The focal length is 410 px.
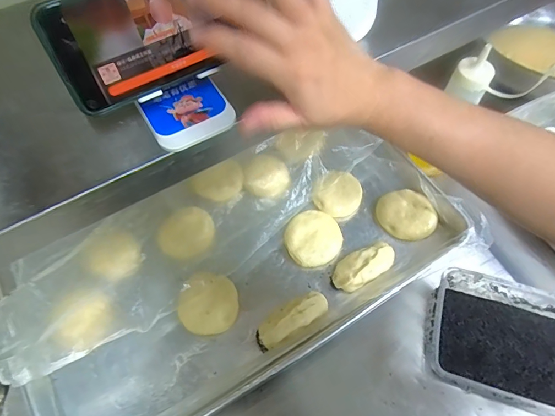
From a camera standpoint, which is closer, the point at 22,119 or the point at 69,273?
the point at 22,119

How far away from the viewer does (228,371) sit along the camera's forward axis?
1.718ft

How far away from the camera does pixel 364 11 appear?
1.215ft

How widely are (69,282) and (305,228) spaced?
0.32 meters

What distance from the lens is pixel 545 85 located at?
0.67 meters

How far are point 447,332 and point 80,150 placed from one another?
48.2cm

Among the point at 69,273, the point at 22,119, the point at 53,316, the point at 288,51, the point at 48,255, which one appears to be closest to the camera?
the point at 288,51

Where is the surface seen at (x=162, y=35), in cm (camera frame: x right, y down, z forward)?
(-8.5, -12.7, 29.5)

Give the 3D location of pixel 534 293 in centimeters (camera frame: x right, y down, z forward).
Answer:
(31.6, 10.5, 50.7)

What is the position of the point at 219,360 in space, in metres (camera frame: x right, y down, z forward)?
(-0.077, 0.200, 0.531)

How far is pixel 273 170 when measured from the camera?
647mm

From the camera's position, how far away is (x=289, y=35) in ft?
0.92

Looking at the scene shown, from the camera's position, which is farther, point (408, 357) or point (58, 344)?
point (408, 357)

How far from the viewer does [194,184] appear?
647 millimetres

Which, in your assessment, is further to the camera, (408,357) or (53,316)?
(408,357)

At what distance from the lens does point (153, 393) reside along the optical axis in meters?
0.51

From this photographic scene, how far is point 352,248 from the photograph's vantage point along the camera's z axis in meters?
0.61

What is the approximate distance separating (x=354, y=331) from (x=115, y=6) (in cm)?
45.9

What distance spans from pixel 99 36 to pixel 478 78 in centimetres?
45.2

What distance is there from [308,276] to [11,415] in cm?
39.2

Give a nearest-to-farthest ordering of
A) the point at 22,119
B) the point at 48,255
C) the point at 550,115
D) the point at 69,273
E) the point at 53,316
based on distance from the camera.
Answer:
1. the point at 22,119
2. the point at 53,316
3. the point at 69,273
4. the point at 48,255
5. the point at 550,115

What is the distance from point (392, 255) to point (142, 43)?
0.43 metres

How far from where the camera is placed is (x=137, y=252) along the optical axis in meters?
0.57
